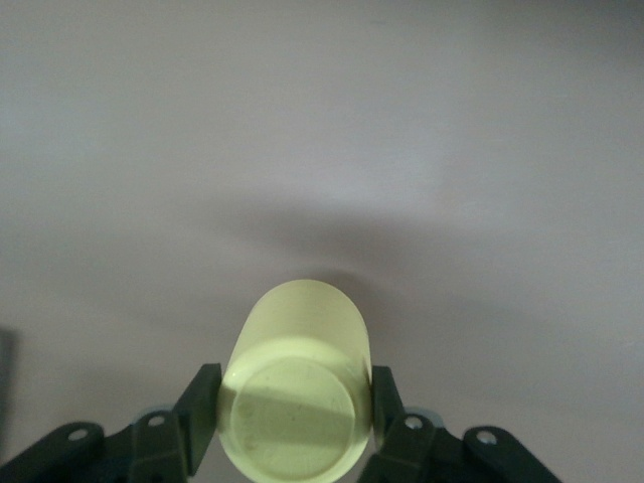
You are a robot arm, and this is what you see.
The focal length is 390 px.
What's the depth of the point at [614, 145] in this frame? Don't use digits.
Thirty centimetres

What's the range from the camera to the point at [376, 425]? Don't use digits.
Thirteen centimetres

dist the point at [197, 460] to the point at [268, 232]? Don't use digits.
Twenty-two centimetres

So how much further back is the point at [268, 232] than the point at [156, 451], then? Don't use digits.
Twenty-three centimetres

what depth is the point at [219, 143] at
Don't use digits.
Thirty-two centimetres

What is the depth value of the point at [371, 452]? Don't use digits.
Thirty-two centimetres

